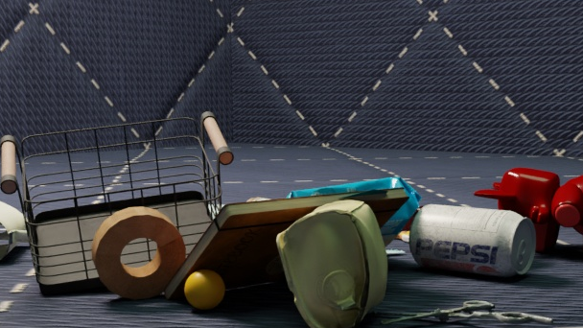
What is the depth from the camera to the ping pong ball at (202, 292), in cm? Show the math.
Edge pixels: (183, 290), (226, 290)
True span across the view ≈ 4.2 cm
Span in the image = 226 − 183 = 43 px
Focal length ≈ 880 px
Depth = focal length × true span / span in the image = 880 × 4.2 / 43 = 86.0 cm
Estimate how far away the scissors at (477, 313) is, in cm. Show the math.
Edge pixels: (382, 319), (553, 319)
True span across the view ≈ 15.9 cm
Span in the image = 553 − 382 = 171 px
Depth = focal length × true span / span in the image = 880 × 15.9 / 171 = 81.8 cm
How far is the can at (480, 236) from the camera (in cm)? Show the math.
Edge pixels: (409, 234), (535, 247)
True span across the view ≈ 15.1 cm
Span in the image = √((535 − 409)² + (247 − 234)²) = 127 px
Depth = focal length × true span / span in the image = 880 × 15.1 / 127 = 104.6 cm
